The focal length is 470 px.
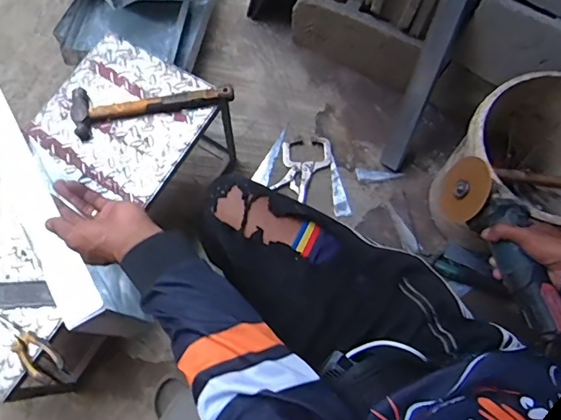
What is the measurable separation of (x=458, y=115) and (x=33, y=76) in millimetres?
1148

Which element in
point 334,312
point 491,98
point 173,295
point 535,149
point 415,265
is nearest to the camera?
point 173,295

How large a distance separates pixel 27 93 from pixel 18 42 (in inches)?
6.85

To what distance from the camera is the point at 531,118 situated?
1.016m

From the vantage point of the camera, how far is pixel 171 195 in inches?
46.59

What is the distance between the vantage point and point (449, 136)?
1.265 metres

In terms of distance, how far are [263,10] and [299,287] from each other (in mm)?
998

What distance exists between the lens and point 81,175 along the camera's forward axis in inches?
33.84

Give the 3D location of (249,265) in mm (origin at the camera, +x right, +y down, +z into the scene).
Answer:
(-39, 69, 577)

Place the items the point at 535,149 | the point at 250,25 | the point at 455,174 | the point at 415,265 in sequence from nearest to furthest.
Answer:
the point at 415,265 < the point at 455,174 < the point at 535,149 < the point at 250,25

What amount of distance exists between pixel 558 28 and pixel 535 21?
0.041 metres

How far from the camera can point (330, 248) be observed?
58.9 cm

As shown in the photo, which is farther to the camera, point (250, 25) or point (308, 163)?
point (250, 25)

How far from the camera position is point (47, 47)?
4.270ft

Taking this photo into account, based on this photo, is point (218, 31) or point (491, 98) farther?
point (218, 31)

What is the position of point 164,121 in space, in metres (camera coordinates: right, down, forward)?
(-0.227, -0.172, 0.901)

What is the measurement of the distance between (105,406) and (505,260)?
848 millimetres

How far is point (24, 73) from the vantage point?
1267 millimetres

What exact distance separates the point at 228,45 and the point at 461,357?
41.84 inches

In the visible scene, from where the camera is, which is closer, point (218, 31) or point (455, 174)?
point (455, 174)

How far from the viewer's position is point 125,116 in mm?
896

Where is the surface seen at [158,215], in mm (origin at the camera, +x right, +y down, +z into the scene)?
(-309, 14, 1169)

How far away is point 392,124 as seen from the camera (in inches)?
50.98
